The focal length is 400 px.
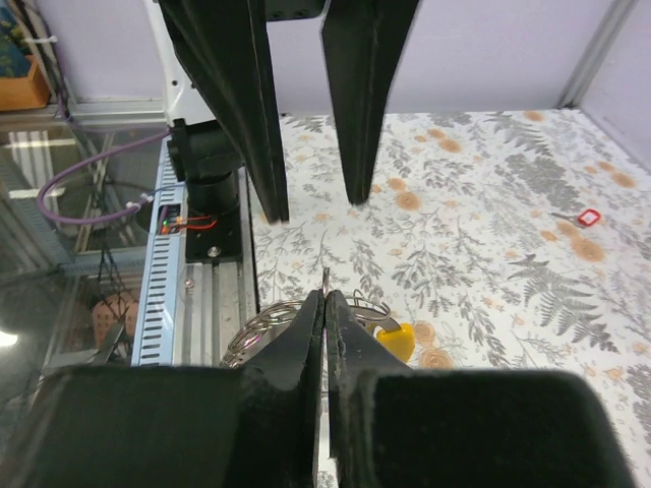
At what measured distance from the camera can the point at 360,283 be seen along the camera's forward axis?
0.49 metres

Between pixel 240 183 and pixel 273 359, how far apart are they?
53.9 centimetres

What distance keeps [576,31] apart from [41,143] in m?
0.99

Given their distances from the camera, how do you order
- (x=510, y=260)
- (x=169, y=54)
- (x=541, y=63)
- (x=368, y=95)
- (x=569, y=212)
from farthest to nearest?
(x=541, y=63) → (x=569, y=212) → (x=510, y=260) → (x=169, y=54) → (x=368, y=95)

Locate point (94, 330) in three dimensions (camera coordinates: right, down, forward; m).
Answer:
(-0.253, 0.089, 0.424)

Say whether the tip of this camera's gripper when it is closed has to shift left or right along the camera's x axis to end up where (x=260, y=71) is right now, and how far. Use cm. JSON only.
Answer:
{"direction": "left", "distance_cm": 1.8}

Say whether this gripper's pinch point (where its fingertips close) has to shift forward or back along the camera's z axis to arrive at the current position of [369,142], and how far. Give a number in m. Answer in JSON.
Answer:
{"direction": "back", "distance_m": 0.018}

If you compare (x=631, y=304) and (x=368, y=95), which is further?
(x=631, y=304)

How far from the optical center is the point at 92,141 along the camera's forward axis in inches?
25.22

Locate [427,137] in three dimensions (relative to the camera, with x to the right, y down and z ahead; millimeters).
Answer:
(178, -201, 719)

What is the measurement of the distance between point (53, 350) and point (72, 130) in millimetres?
415

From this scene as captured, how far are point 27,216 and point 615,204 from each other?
34.36 inches

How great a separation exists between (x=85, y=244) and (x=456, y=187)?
0.53m

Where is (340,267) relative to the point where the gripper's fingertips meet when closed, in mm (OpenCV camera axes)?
(15, 6, 358)

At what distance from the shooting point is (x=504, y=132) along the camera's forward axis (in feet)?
2.47

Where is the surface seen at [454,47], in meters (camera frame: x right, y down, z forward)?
(0.240, -0.386, 0.757)

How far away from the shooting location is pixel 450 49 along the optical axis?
759 mm

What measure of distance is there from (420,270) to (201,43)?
44.6 cm

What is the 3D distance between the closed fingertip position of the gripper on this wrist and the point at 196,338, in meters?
0.32

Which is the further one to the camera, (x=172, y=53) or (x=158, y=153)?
(x=158, y=153)

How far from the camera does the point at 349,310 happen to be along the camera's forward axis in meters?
0.12

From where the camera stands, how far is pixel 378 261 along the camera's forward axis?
518 millimetres

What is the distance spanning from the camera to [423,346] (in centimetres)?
44.4

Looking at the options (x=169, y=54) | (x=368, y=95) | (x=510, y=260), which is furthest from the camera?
(x=510, y=260)

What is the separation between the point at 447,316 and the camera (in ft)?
1.55

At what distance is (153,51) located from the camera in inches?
26.39

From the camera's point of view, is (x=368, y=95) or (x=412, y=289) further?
(x=412, y=289)
